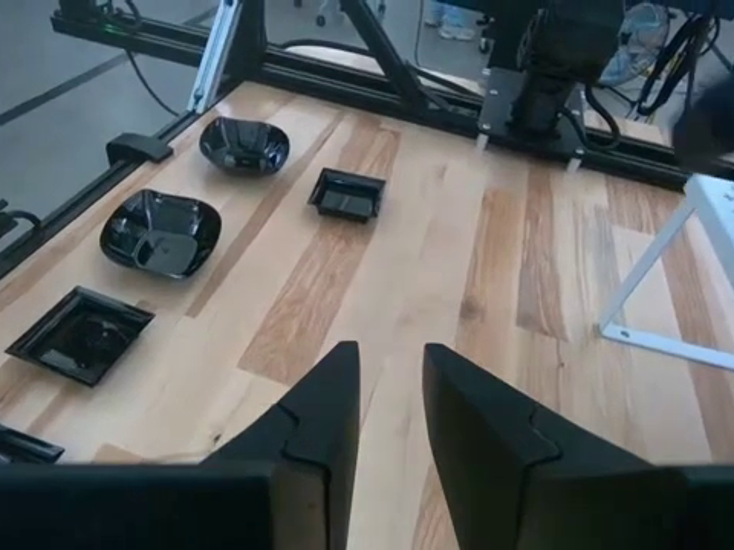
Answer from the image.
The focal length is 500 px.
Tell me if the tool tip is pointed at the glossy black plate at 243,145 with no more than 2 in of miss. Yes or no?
No
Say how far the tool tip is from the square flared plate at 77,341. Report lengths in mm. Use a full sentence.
The distance separating the square flared plate at 77,341 from the fingertips is 276 mm.
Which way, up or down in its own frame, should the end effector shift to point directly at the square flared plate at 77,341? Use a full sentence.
In the tool frame, the vertical direction toward the square flared plate at 77,341 is down.
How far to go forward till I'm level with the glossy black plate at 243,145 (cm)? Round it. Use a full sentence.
The approach depth from the fingertips to the glossy black plate at 243,145 is about 41 cm.
